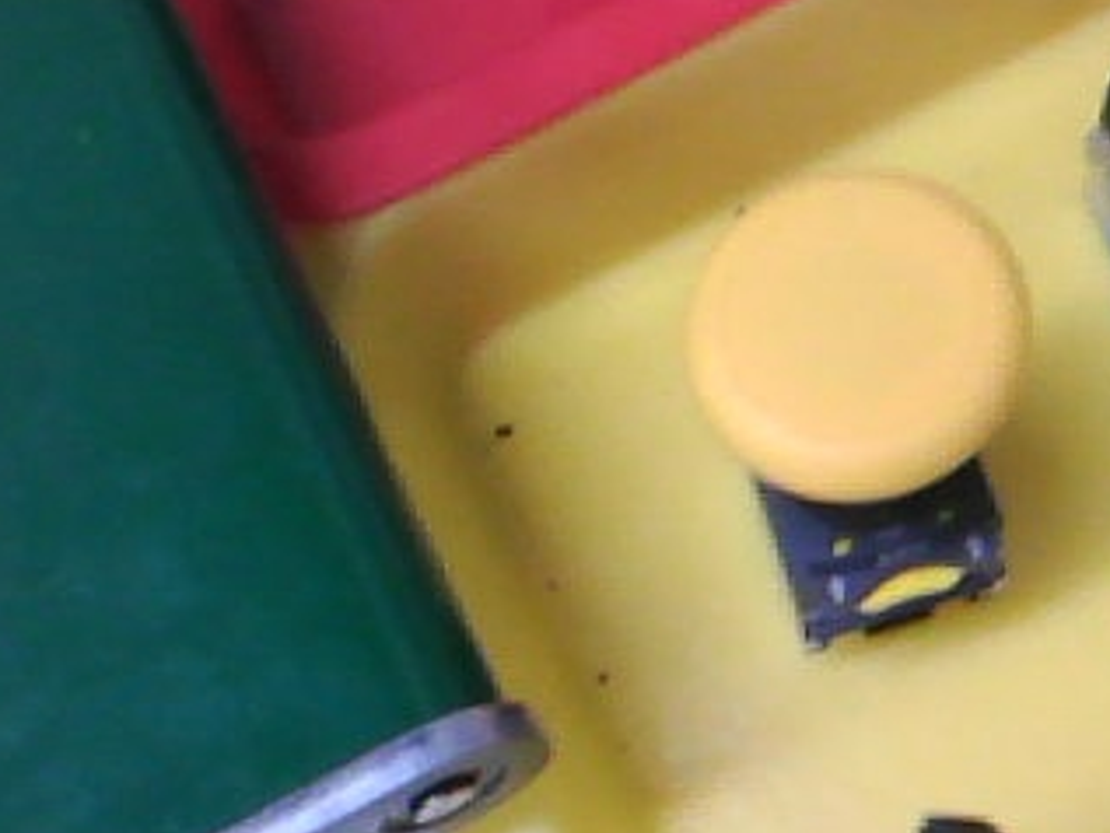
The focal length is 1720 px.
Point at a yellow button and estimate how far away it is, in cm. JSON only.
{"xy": [859, 306], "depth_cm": 18.9}
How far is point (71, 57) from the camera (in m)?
0.23
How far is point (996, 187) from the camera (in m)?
0.28
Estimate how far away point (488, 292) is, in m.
0.27
